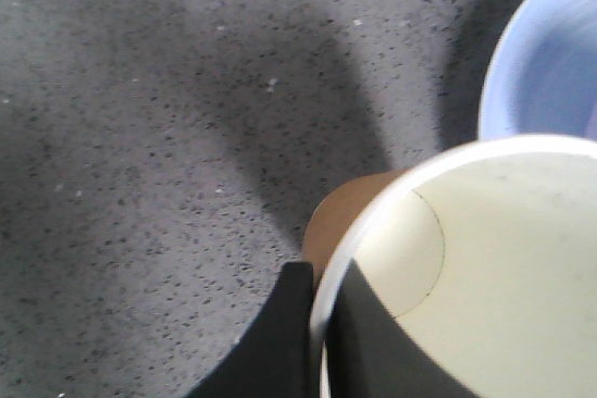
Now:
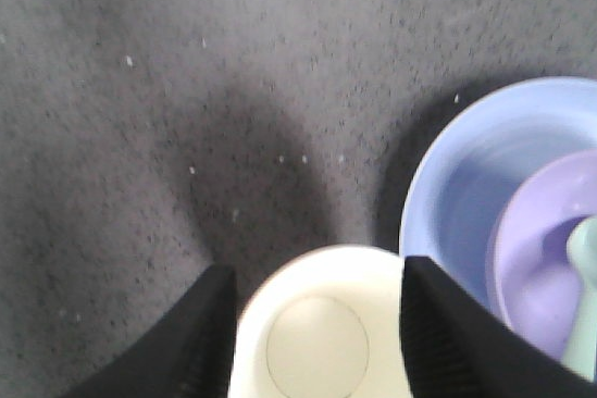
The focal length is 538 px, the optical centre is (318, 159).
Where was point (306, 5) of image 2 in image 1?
out of view
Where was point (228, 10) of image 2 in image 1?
out of view
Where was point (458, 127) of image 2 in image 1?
out of view
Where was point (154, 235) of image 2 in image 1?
[177, 106]
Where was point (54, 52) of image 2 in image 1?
out of view
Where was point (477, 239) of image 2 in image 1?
[566, 125]
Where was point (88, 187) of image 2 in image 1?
[97, 45]
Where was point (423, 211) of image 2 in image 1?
[505, 85]
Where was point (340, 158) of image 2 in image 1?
[401, 25]
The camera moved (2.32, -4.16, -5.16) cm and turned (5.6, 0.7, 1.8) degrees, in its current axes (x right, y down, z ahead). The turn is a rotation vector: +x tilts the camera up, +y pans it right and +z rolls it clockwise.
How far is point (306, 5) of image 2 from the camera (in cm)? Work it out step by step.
Same point in image 1: out of view, so can't triangulate
Depth ~ 35.7 cm
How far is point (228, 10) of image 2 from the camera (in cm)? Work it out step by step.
Same point in image 1: out of view, so can't triangulate
Depth ~ 35.0 cm
